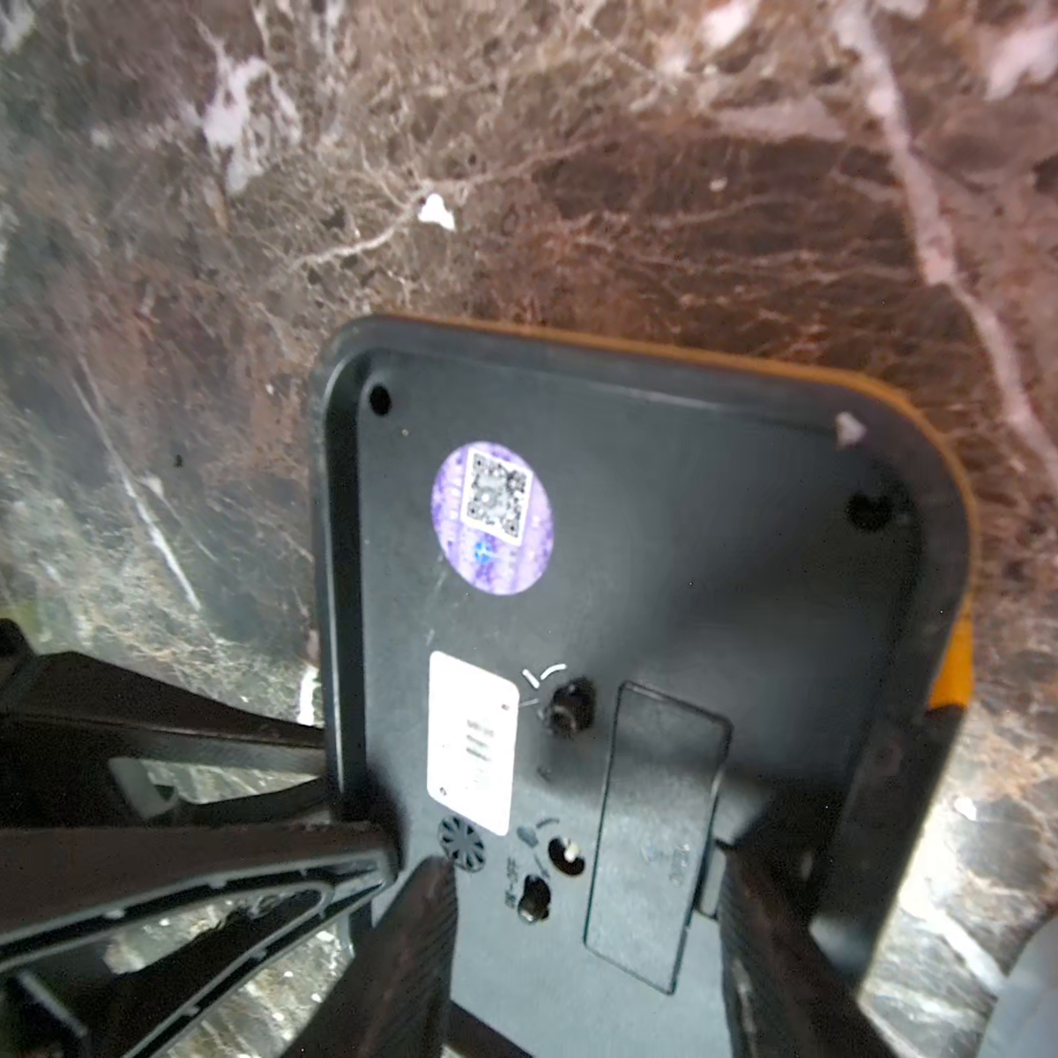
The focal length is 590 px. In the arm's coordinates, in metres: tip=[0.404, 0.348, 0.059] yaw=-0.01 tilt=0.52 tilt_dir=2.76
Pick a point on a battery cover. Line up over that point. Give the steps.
Battery cover: at (649, 826)
Where the gripper would land: (608, 845)
Offset right in the picture ≈ 0.007 m
Offset up in the picture ≈ 0.007 m
Picture right, in the arm's axes = (cos(yaw), sin(yaw)) = (cos(-0.01), sin(-0.01)) = (1.000, -0.010)
Picture up, in the arm's axes = (-sin(yaw), cos(yaw)) = (0.010, 1.000)
Move = offset right × picture right + offset up × picture up = 0.007 × (1.000, -0.010) + 0.007 × (0.010, 1.000) = (0.007, 0.007) m
New position = tip + move = (0.404, 0.348) + (0.007, 0.007) = (0.411, 0.355) m
Length of the move = √(0.007² + 0.007²) = 0.010 m
Lined up before moving (within 0.02 m)? 0.010 < 0.02, so yes
